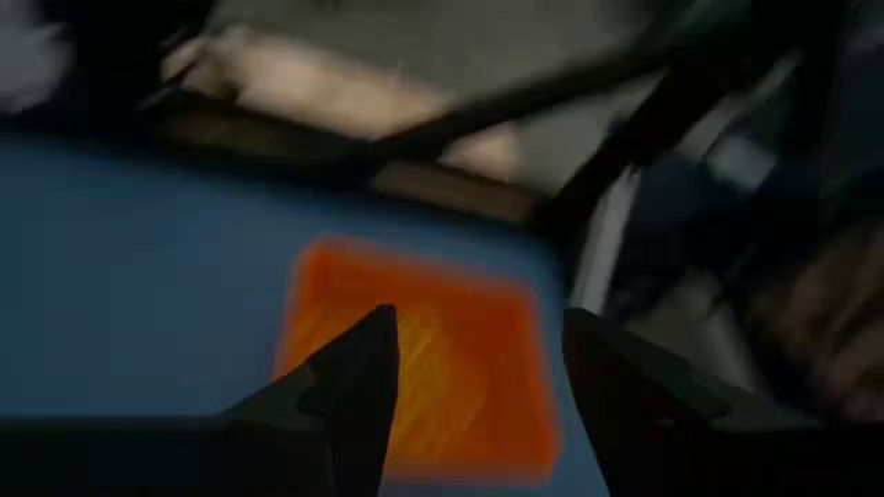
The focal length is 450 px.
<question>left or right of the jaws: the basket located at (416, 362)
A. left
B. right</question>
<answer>A</answer>
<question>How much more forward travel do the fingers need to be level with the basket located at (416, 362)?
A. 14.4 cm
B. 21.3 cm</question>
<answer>A</answer>
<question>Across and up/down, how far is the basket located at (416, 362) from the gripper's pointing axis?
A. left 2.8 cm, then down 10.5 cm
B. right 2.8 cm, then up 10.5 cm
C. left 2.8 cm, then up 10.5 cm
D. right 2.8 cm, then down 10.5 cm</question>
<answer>A</answer>
